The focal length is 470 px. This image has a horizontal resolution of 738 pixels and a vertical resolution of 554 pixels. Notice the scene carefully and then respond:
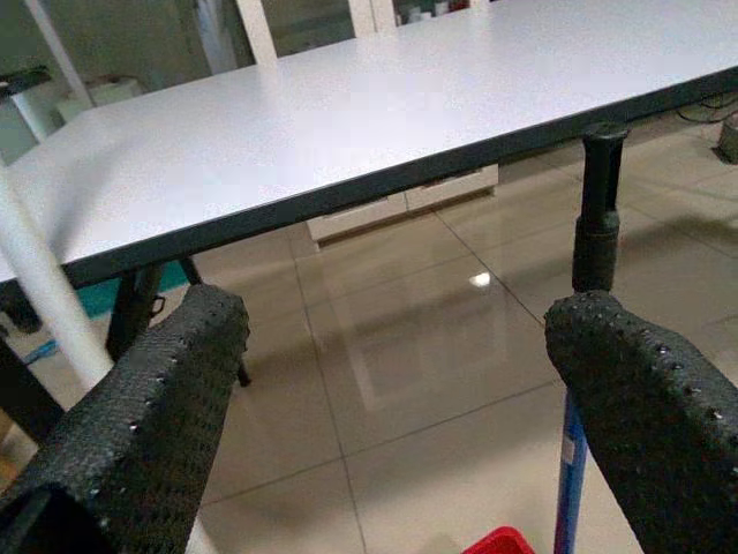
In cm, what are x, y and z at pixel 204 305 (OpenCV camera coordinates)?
(-3.1, 0.6, 8.9)

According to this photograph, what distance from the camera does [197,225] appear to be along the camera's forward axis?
0.295m

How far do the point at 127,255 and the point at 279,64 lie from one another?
603 mm

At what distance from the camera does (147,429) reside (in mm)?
60

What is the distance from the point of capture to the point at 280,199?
299mm

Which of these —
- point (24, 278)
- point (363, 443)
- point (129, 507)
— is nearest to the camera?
point (129, 507)

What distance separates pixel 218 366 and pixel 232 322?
0.036 ft

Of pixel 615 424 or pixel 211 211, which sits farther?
pixel 211 211

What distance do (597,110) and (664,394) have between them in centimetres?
30.3

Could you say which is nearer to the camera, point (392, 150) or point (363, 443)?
point (392, 150)

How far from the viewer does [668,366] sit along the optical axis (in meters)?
0.068

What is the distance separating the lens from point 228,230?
30.4 centimetres

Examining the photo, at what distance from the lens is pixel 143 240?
0.292 metres

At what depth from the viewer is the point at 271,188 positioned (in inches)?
12.49

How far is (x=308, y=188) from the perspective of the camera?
0.303m

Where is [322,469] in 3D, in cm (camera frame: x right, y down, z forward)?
(-8.9, 40.1, 94.6)

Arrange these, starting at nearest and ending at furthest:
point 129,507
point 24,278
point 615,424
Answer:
point 129,507 < point 615,424 < point 24,278

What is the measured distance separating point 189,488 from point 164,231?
251mm

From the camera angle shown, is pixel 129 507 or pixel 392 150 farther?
pixel 392 150

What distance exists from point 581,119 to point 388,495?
0.768 metres

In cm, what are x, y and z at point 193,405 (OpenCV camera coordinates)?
(-2.7, 2.1, 7.3)

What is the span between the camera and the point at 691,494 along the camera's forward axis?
0.063 meters
